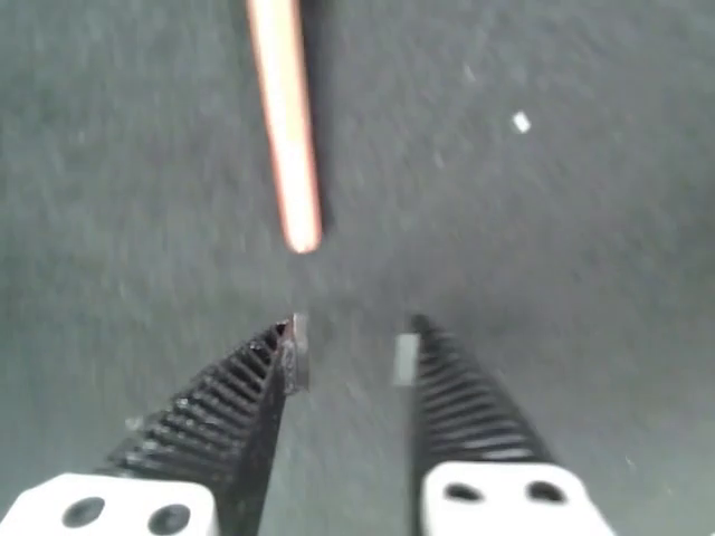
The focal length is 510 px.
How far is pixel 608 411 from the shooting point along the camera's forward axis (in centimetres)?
16.6

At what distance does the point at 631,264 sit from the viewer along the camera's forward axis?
140 mm

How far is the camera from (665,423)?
0.170 m

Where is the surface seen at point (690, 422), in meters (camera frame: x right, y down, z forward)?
(0.116, 0.055, 0.170)

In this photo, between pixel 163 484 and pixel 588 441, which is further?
pixel 588 441

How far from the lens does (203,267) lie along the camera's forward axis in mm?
135

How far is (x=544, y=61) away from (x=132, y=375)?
13.8 cm

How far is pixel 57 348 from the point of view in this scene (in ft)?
0.474

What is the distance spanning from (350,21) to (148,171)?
0.191 ft

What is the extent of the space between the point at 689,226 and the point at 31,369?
0.613 ft

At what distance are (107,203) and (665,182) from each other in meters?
0.139

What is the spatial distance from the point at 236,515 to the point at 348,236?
7.1cm

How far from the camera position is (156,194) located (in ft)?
0.409

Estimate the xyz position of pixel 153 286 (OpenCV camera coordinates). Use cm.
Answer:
(-5.1, 0.7, 13.6)

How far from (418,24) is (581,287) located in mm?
84

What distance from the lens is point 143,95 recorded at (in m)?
0.114

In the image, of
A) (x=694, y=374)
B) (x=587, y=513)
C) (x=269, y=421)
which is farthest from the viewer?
(x=694, y=374)

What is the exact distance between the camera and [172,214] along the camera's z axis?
127 millimetres

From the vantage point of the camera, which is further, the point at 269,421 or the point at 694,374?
the point at 694,374

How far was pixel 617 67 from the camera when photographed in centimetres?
11.5

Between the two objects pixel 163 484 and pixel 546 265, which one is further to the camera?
pixel 546 265

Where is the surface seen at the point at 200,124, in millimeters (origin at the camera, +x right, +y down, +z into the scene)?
(-33, -31, 117)

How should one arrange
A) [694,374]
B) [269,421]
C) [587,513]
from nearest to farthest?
[587,513]
[269,421]
[694,374]
